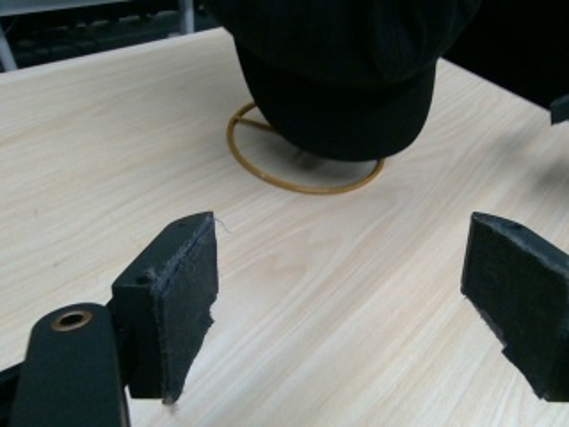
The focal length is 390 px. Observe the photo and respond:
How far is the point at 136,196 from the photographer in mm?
314

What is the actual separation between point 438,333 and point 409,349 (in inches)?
1.06

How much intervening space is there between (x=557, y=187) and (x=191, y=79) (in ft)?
1.398

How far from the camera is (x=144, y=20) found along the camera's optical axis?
6.821ft

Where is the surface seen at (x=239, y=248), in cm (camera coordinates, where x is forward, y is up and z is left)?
(29.2, -2.6, 3.3)

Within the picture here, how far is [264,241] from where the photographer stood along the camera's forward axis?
29.9 cm

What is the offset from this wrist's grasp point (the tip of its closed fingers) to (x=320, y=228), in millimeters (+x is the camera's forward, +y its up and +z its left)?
(204, -5, -14)

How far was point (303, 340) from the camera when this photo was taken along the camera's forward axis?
24.7 cm

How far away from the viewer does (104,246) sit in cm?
27.8

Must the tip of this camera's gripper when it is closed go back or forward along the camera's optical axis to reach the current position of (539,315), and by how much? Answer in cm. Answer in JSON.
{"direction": "back", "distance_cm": 4.1}

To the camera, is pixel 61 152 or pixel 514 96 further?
pixel 514 96

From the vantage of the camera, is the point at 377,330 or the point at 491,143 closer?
the point at 377,330

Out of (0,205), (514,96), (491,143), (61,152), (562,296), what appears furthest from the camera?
(514,96)

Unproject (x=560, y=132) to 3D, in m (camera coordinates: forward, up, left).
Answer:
(0.483, 0.107, -0.364)

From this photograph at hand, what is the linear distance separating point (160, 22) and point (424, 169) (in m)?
2.121

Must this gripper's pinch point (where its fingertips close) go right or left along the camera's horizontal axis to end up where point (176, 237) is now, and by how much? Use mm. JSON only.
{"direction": "left", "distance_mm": 40}

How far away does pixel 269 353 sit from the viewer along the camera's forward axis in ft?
0.784

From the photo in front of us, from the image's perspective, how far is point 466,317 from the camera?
273 mm

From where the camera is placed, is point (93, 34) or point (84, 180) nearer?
point (84, 180)

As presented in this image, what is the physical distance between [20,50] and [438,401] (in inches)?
81.85

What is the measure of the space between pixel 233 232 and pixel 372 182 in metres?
0.146

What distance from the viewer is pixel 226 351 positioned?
0.237 meters

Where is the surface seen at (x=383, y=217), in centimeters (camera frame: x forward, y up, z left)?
(33.4, -0.4, -8.7)

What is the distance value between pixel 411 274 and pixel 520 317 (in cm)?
22.4

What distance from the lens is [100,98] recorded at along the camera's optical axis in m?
0.401

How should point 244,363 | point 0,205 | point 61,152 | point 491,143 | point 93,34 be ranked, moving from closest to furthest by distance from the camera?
1. point 244,363
2. point 0,205
3. point 61,152
4. point 491,143
5. point 93,34

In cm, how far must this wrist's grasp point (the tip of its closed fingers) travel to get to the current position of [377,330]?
16.9
